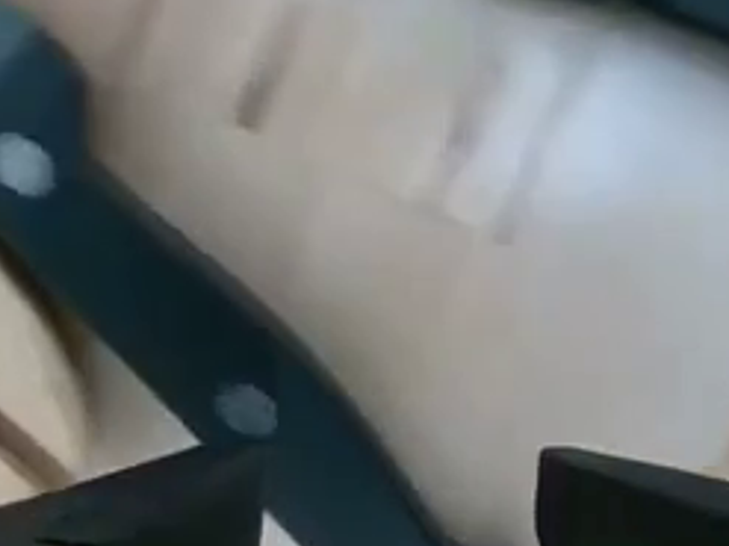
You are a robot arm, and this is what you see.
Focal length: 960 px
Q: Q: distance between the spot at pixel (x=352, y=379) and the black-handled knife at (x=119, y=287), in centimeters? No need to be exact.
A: 3cm
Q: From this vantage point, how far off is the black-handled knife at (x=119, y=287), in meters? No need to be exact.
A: 0.12m
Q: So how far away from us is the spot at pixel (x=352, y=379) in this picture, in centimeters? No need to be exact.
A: 13cm
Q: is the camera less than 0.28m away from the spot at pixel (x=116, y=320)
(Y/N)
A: Y
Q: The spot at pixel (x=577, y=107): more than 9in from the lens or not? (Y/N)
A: N
